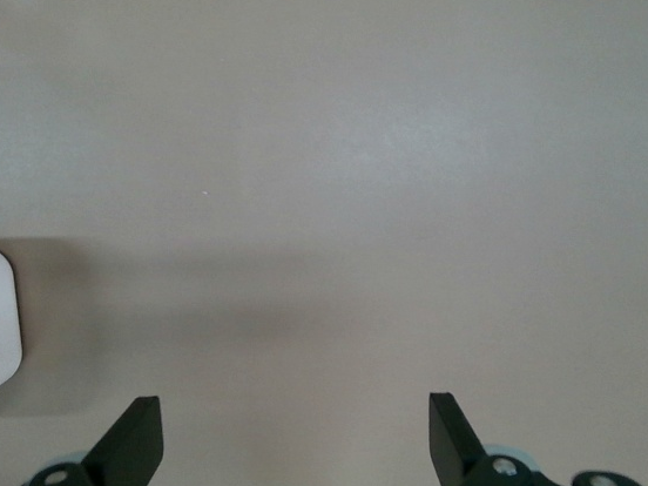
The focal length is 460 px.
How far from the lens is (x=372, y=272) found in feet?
2.04

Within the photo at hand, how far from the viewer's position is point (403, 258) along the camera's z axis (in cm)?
61.7

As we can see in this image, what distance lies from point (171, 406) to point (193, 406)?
0.100 feet

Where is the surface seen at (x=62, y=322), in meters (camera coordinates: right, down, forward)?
(-0.370, 0.112, 0.640)

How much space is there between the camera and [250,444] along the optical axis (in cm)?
65.6

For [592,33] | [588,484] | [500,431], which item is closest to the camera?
[588,484]

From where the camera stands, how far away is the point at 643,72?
57.8 cm

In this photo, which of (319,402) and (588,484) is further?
(319,402)

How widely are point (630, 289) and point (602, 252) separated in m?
0.07

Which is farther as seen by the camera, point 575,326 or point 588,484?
point 575,326

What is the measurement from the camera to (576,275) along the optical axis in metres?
0.61

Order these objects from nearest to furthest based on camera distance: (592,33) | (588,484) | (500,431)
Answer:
(588,484), (592,33), (500,431)

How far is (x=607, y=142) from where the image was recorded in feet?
1.94

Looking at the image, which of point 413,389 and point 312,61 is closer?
point 312,61

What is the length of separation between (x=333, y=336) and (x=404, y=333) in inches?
3.84

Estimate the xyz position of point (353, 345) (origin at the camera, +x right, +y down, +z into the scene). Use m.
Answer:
(0.041, 0.143, 0.634)

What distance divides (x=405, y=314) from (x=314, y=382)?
161 mm

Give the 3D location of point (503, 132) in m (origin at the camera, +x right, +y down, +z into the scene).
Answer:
(0.235, -0.146, 0.593)

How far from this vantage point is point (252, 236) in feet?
2.03

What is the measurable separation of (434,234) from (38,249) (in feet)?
1.80

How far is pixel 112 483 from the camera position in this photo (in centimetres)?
11.8

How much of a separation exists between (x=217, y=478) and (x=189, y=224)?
1.222ft

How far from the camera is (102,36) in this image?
0.59 metres
